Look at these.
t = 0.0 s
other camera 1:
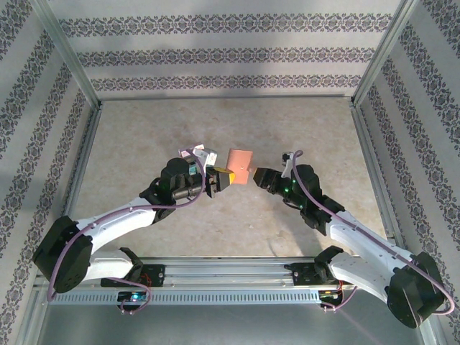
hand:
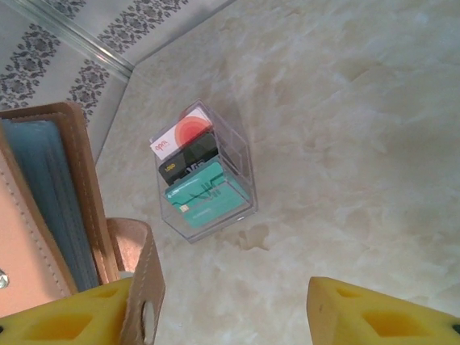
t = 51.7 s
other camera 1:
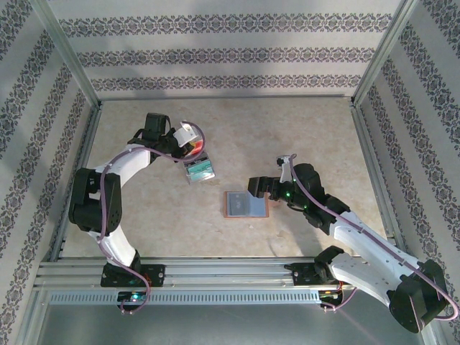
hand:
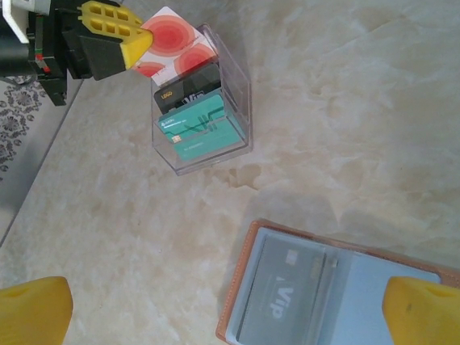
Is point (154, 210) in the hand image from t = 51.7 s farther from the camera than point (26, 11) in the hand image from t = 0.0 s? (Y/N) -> N
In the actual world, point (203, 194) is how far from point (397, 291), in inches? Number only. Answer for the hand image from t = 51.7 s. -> 10.6
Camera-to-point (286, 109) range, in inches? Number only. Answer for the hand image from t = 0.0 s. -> 14.4
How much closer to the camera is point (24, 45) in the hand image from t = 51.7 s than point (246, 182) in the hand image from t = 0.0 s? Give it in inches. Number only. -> 3.2
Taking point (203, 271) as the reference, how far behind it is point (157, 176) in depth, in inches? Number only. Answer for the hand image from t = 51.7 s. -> 3.9
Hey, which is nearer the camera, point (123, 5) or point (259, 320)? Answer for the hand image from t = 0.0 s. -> point (259, 320)
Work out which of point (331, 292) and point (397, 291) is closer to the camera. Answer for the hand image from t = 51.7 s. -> point (397, 291)
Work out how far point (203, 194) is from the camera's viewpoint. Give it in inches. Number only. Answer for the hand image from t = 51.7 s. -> 13.7
